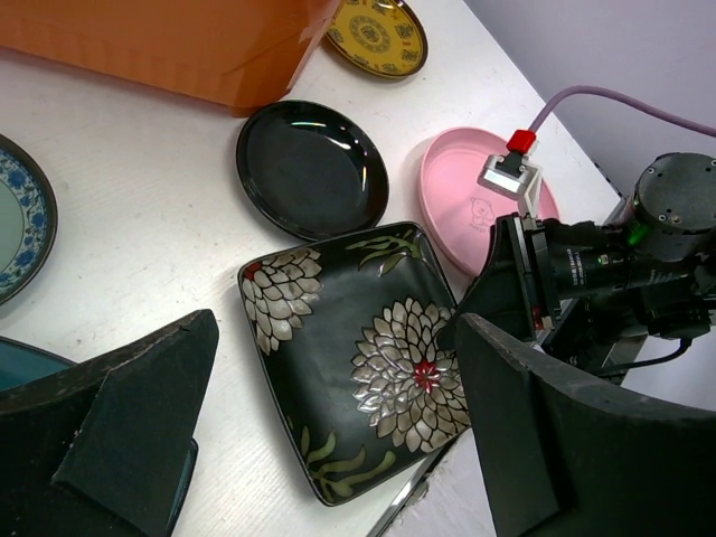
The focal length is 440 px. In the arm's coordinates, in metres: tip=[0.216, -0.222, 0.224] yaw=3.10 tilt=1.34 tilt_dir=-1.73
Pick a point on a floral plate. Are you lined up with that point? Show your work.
Floral plate: at (347, 312)
Going straight down, the gripper lands at: (219, 400)
Error right in the image ≈ 0.096 m
Error up in the image ≈ 0.078 m
Image right, in the arm's axes = (cos(yaw), sin(yaw)) = (cos(3.10), sin(3.10)) = (-0.999, 0.042)
Image up, in the arm's axes = (-sin(yaw), cos(yaw)) = (-0.042, -0.999)
Move = error right × image right + error up × image up = 0.096 × (-0.999, 0.042) + 0.078 × (-0.042, -0.999) = (-0.099, -0.074) m
Target = tip + move = (0.216, -0.222) + (-0.099, -0.074) = (0.117, -0.296) m
Distance to move = √((-0.099)² + (-0.074)²) = 0.124 m
Lined up (within 0.02 m)? 0.124 ≥ 0.02, so no
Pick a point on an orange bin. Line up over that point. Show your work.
Orange bin: at (237, 55)
Going straight down, the gripper lands at: (219, 400)
Error right in the image ≈ -0.034 m (measured in the arm's xy plane; from this camera angle, the point appears right of the landing spot)
Error up in the image ≈ 0.236 m
Image right, in the arm's axes = (cos(yaw), sin(yaw)) = (cos(3.10), sin(3.10)) = (-0.999, 0.042)
Image up, in the arm's axes = (-sin(yaw), cos(yaw)) = (-0.042, -0.999)
Move = error right × image right + error up × image up = -0.034 × (-0.999, 0.042) + 0.236 × (-0.042, -0.999) = (0.024, -0.237) m
Target = tip + move = (0.216, -0.222) + (0.024, -0.237) = (0.240, -0.459) m
Distance to move = √(0.024² + (-0.237)²) = 0.238 m
Lined up to begin with (within 0.02 m)? 0.238 ≥ 0.02, so no
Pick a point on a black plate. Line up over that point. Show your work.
Black plate: at (311, 170)
Going straight down, the gripper lands at: (219, 400)
Error right in the image ≈ 0.056 m
Error up in the image ≈ 0.213 m
Image right, in the arm's axes = (cos(yaw), sin(yaw)) = (cos(3.10), sin(3.10)) = (-0.999, 0.042)
Image up, in the arm's axes = (-sin(yaw), cos(yaw)) = (-0.042, -0.999)
Move = error right × image right + error up × image up = 0.056 × (-0.999, 0.042) + 0.213 × (-0.042, -0.999) = (-0.065, -0.210) m
Target = tip + move = (0.216, -0.222) + (-0.065, -0.210) = (0.151, -0.432) m
Distance to move = √((-0.065)² + (-0.210)²) = 0.220 m
Lined up to begin with (within 0.02 m)? 0.220 ≥ 0.02, so no
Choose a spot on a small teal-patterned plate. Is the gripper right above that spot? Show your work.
Small teal-patterned plate: at (28, 206)
Going straight down, the gripper lands at: (219, 400)
Error right in the image ≈ -0.148 m
Error up in the image ≈ 0.118 m
Image right, in the arm's axes = (cos(yaw), sin(yaw)) = (cos(3.10), sin(3.10)) = (-0.999, 0.042)
Image up, in the arm's axes = (-sin(yaw), cos(yaw)) = (-0.042, -0.999)
Move = error right × image right + error up × image up = -0.148 × (-0.999, 0.042) + 0.118 × (-0.042, -0.999) = (0.143, -0.124) m
Target = tip + move = (0.216, -0.222) + (0.143, -0.124) = (0.359, -0.346) m
Distance to move = √(0.143² + (-0.124)²) = 0.189 m
Lined up (within 0.02 m)? 0.189 ≥ 0.02, so no
